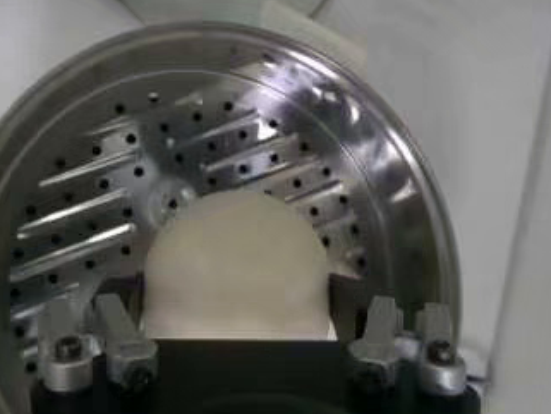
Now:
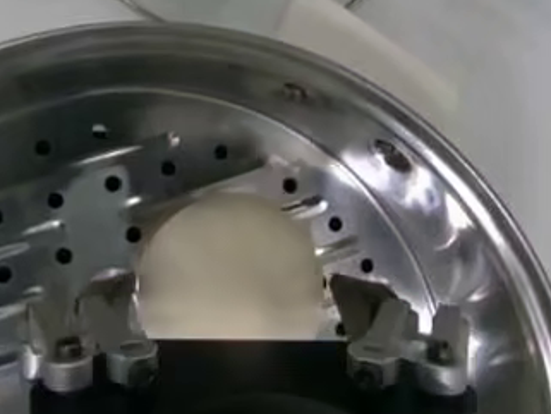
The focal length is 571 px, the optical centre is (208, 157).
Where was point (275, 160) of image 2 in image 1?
[263, 106]
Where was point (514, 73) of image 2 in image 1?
[440, 57]
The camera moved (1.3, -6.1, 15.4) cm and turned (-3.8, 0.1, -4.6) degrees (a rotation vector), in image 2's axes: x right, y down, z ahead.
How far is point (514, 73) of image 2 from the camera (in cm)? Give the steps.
Match in image 1: (440, 57)
Lens distortion: small
With the camera's turn undone = (440, 57) rotated by (3.8, -0.1, 4.6) degrees = (451, 37)
Disparity in x = 451 - 514 = -63 px
Pixels from centre = 451 - 208 = 243 px
Depth = (focal length × move right - pixels from centre × move ahead) / disparity = (571 × 1.3 - 243 × 15.4) / (-63) = (742.3 - 3742.2) / (-63) = -2999.9 / (-63) = 47.6 cm
